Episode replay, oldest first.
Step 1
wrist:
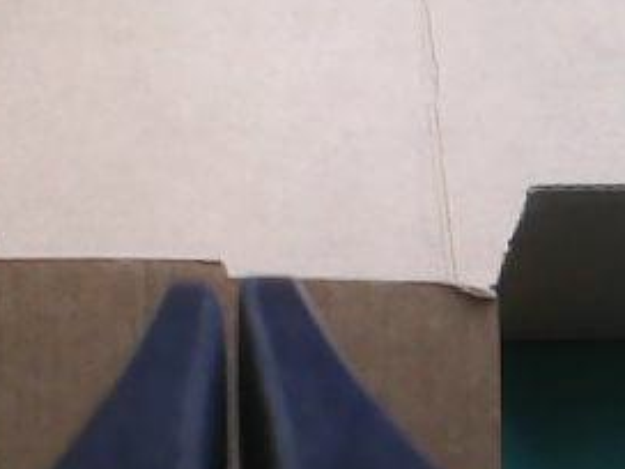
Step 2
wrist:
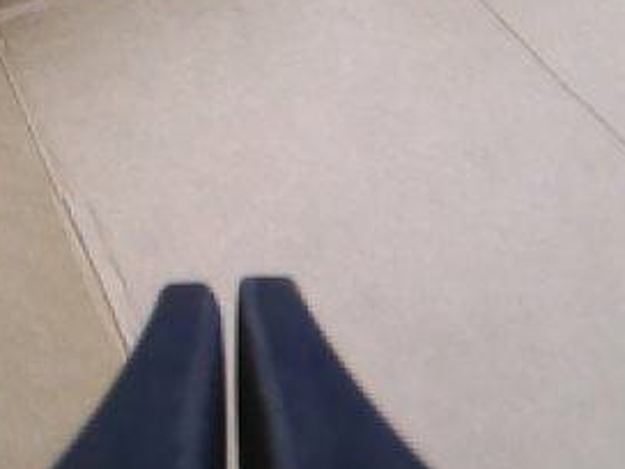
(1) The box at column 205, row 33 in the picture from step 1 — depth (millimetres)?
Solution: ~375 millimetres
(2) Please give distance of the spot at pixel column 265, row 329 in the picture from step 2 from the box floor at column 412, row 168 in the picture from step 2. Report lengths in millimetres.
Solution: ~277 millimetres
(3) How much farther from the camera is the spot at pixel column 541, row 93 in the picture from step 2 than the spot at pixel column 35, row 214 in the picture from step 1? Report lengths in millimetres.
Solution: 78 millimetres
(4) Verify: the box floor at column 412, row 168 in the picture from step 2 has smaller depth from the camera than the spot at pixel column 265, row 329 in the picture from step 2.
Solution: No
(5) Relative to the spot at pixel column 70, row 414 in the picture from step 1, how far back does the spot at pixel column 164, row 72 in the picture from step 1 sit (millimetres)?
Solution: ~203 millimetres
